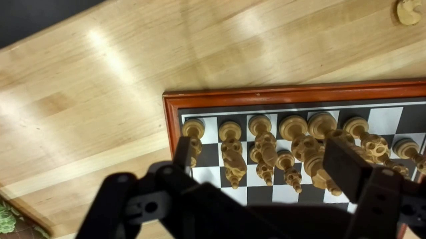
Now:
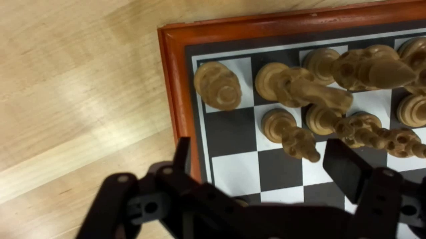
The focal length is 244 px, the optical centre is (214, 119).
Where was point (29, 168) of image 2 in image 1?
[88, 161]
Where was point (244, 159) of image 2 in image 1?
[211, 170]
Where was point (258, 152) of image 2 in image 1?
[220, 167]
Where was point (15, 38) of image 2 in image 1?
[80, 94]
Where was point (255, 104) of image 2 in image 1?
[218, 142]
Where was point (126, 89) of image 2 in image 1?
[143, 124]
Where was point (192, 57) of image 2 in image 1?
[182, 115]
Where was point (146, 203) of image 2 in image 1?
on the gripper
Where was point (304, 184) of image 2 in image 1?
[247, 186]
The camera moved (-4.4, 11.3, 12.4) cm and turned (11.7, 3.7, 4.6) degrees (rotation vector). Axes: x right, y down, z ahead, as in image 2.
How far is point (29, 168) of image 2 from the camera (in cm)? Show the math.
Same point in image 1: (88, 161)
Lens distortion: small
Without the rotation = (88, 161) rotated by (-11.7, -3.7, -4.6) degrees = (65, 230)
Disparity in y = 230 - 168 = 62 px
Pixels from centre = 230 - 119 = 111 px
Depth = (focal length × move down - pixels from centre × move ahead) / disparity = (244 × 11.3 - 111 × 12.4) / 62 = (2757.2 - 1376.4) / 62 = 1380.8 / 62 = 22.3 cm
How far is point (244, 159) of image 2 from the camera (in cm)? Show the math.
Same point in image 1: (211, 170)
Lens distortion: small
Without the rotation = (211, 170) rotated by (-11.7, -3.7, -4.6) degrees = (201, 226)
Disparity in y = 226 - 159 = 67 px
Pixels from centre = 226 - 119 = 107 px
Depth = (focal length × move down - pixels from centre × move ahead) / disparity = (244 × 11.3 - 107 × 12.4) / 67 = (2757.2 - 1326.8) / 67 = 1430.4 / 67 = 21.3 cm
